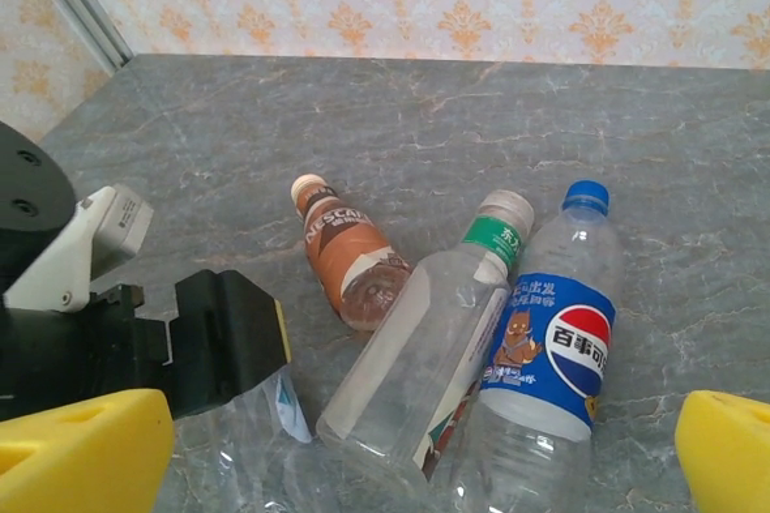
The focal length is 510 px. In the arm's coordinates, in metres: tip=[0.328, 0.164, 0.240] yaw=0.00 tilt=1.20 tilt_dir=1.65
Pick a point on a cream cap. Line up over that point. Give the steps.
Cream cap: at (306, 182)
Going straight down, the gripper lands: below the image
Offset right in the image ≈ -0.141 m
Offset up in the image ≈ 0.283 m
Image right, in the arm's axes = (cos(yaw), sin(yaw)) = (cos(0.00), sin(0.00)) = (1.000, 0.000)
Image up, in the arm's axes = (-sin(yaw), cos(yaw)) = (0.000, 1.000)
Move = offset right × image right + offset up × image up = -0.141 × (1.000, 0.000) + 0.283 × (0.000, 1.000) = (-0.141, 0.283) m
Goal = tip + move = (0.328, 0.164) + (-0.141, 0.283) = (0.187, 0.447) m
Distance to move = √((-0.141)² + 0.283²) = 0.316 m
Lined up already (within 0.02 m)? 0.316 ≥ 0.02, so no
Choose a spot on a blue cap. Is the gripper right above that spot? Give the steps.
Blue cap: at (587, 195)
Going straight down, the gripper lands: below the image
Offset right in the image ≈ 0.079 m
Offset up in the image ≈ 0.214 m
Image right, in the arm's axes = (cos(yaw), sin(yaw)) = (cos(0.00), sin(0.00)) = (1.000, 0.000)
Image up, in the arm's axes = (-sin(yaw), cos(yaw)) = (0.000, 1.000)
Move = offset right × image right + offset up × image up = 0.079 × (1.000, 0.000) + 0.214 × (0.000, 1.000) = (0.079, 0.214) m
Goal = tip + move = (0.328, 0.164) + (0.079, 0.214) = (0.407, 0.378) m
Distance to move = √(0.079² + 0.214²) = 0.228 m
Lined up (within 0.02 m)? 0.228 ≥ 0.02, so no
